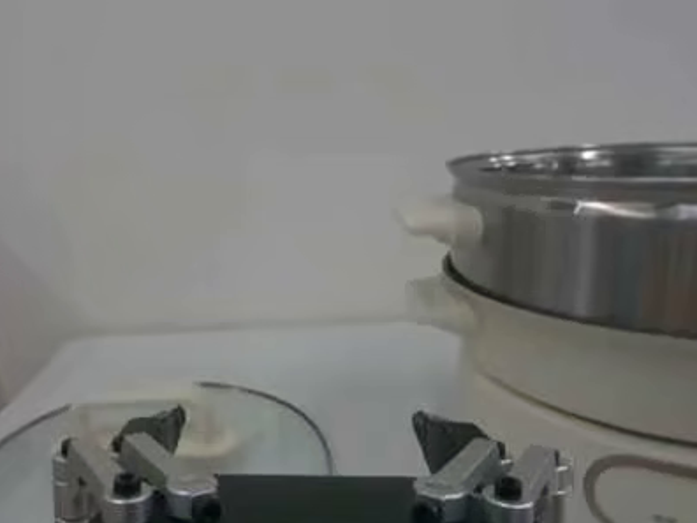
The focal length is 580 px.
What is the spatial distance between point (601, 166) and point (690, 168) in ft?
0.226

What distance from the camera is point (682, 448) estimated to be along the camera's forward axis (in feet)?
1.006

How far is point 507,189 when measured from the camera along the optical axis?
347mm

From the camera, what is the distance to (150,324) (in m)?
0.692

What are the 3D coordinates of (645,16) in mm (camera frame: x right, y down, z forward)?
(314, -261, 673)

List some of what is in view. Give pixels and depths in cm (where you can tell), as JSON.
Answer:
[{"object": "glass lid", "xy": [20, 500]}, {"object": "steamer", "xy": [655, 286], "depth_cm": 29.7}]

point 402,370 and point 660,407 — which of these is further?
point 402,370

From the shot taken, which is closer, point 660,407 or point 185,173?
point 660,407

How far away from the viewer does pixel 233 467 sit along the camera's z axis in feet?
1.394

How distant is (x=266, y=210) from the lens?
676 mm

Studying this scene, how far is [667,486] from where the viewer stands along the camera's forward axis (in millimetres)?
310

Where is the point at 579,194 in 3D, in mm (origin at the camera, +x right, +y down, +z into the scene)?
(116, -33, 313)

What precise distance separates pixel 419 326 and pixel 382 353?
0.084m

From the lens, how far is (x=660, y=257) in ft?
0.966

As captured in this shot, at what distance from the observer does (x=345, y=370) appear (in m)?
0.591

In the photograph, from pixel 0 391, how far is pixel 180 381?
30.6 cm

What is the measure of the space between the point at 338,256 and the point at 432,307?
30.4 centimetres

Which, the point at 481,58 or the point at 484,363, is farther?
the point at 481,58
